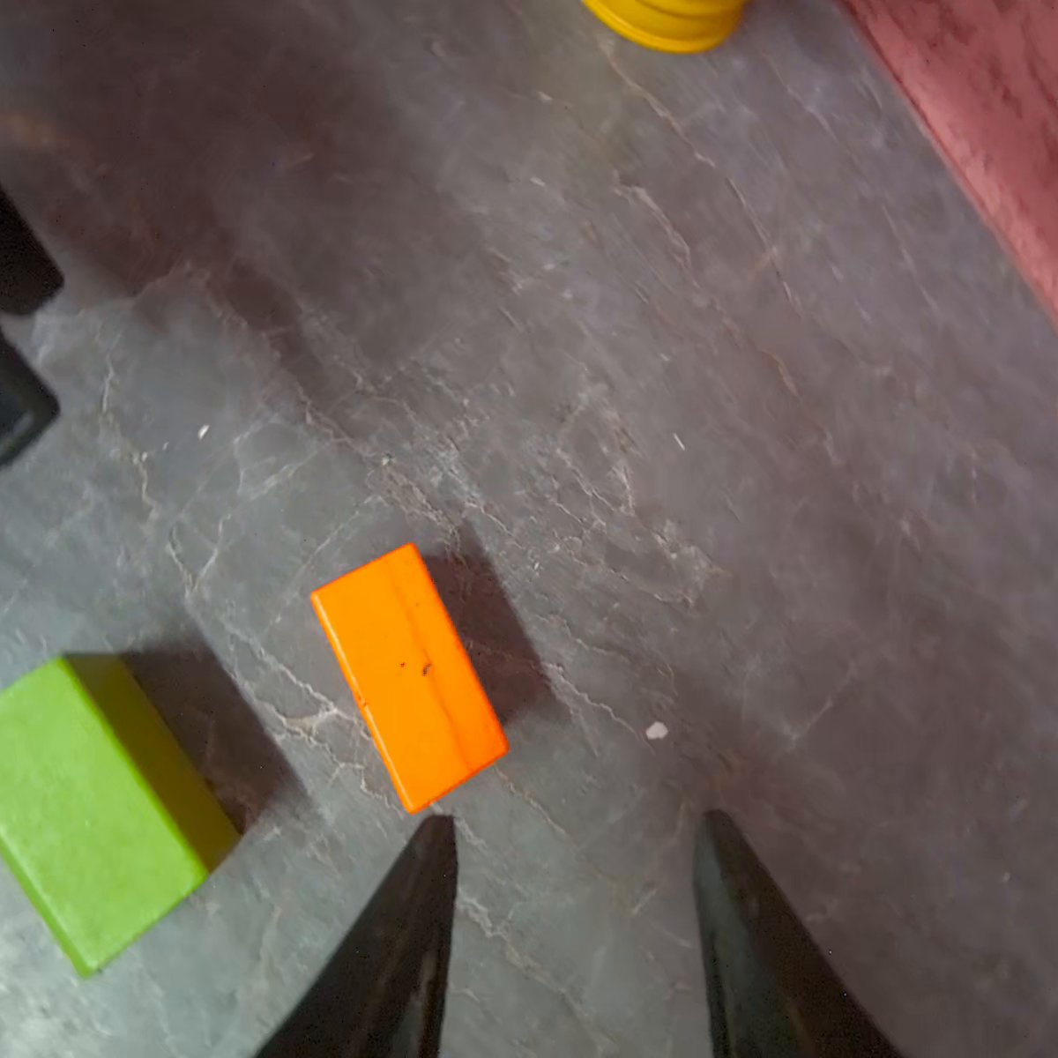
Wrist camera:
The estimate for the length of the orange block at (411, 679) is 2 in.
